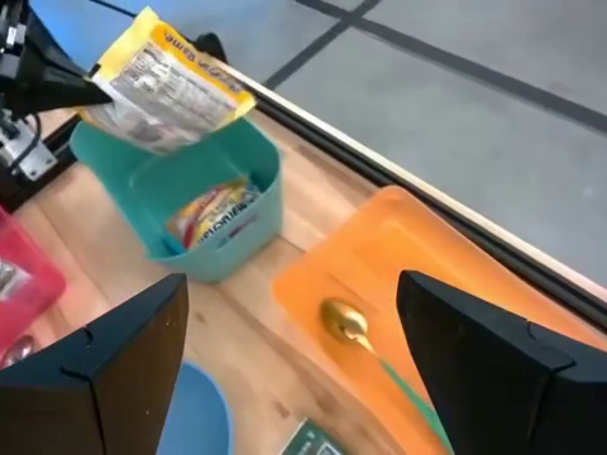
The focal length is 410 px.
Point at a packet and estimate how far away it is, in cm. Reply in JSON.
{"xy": [180, 96], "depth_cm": 35.8}
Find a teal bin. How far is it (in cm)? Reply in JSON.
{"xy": [152, 182], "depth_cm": 62.3}
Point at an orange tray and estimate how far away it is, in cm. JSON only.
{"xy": [396, 238], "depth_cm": 49.8}
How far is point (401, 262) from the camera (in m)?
0.482
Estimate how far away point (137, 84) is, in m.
0.342
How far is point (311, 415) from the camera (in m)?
0.424
